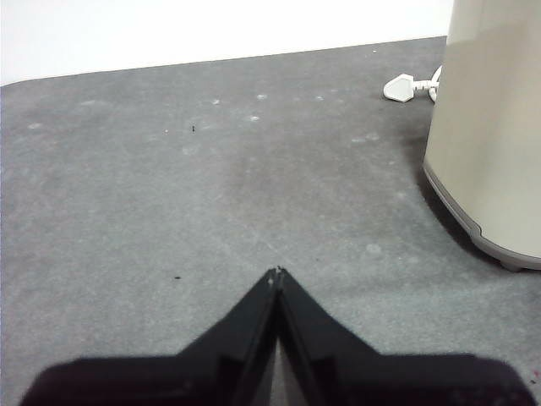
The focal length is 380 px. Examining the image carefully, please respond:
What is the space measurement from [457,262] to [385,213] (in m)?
0.069

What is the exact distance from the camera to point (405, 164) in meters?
0.378

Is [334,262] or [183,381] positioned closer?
[183,381]

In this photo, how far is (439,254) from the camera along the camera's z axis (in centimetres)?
27.7

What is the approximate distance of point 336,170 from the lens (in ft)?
1.238

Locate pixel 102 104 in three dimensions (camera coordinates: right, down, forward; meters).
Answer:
(-0.250, -0.143, 0.555)

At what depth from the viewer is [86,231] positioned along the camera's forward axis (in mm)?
324

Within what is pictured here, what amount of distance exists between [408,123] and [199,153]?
0.798 ft

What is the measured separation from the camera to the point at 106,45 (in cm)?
65.3

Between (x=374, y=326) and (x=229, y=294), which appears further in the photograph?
(x=229, y=294)

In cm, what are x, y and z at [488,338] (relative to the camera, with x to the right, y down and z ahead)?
(12.2, 7.8, 22.2)

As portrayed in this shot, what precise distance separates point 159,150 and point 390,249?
277mm

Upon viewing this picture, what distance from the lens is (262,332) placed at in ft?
0.304

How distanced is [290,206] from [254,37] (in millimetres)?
464

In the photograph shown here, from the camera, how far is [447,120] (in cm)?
28.4

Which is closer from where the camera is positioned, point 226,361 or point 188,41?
point 226,361

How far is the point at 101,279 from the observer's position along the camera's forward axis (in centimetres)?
27.9

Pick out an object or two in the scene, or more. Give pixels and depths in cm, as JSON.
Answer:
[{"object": "toaster", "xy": [494, 127], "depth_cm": 22.4}]
